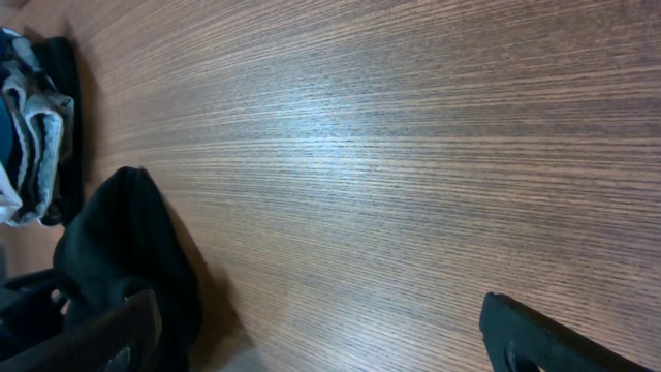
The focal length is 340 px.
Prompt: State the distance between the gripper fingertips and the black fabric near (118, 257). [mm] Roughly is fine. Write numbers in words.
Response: Two hundred seventy-seven millimetres

